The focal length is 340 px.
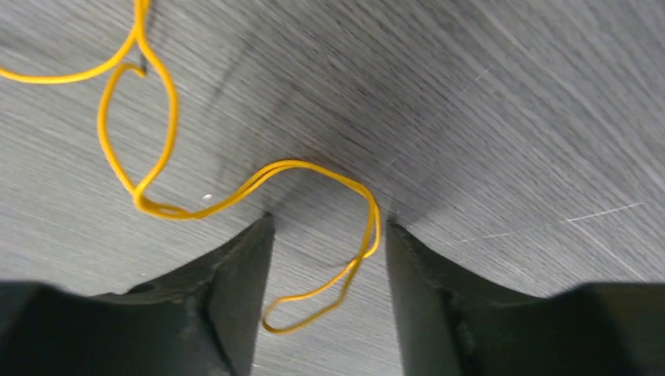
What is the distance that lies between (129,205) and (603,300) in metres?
0.160

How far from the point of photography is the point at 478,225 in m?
0.150

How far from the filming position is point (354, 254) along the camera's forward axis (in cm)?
16.4

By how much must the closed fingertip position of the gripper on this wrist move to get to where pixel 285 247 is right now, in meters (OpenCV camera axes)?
(-0.020, 0.011, 0.012)

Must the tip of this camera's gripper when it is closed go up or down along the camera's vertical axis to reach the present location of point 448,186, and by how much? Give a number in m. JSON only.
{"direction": "up", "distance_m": 0.018}

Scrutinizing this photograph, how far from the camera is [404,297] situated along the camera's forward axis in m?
0.108

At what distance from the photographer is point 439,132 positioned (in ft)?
0.393

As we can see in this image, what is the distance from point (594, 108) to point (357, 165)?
0.082 metres

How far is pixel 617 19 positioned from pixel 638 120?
0.040 m

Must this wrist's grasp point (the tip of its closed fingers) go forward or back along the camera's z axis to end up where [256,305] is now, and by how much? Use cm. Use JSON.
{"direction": "back", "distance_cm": 2.9}

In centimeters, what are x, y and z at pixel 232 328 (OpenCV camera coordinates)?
(-2.8, 3.8, 9.2)

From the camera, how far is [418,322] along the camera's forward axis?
92 mm

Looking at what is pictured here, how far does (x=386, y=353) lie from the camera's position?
0.771 ft

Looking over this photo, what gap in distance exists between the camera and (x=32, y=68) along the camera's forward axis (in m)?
0.106

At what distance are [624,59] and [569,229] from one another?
77mm

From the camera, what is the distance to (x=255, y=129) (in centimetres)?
12.0

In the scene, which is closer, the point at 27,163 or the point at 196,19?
the point at 196,19

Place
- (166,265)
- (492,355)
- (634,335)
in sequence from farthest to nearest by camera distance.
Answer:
(166,265), (492,355), (634,335)

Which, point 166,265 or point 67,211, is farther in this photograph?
point 166,265

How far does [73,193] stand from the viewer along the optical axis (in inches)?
5.55

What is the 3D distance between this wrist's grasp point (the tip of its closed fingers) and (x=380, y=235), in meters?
0.025

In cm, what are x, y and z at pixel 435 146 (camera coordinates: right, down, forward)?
(3.7, -1.6, 12.3)

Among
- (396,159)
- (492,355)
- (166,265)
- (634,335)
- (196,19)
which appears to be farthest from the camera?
(166,265)

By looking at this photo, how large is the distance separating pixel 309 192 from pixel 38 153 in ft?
0.343

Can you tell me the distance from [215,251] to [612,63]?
135 mm

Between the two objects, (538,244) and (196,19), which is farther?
(538,244)

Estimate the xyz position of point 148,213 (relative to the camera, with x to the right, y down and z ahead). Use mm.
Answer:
(-82, 11, 148)
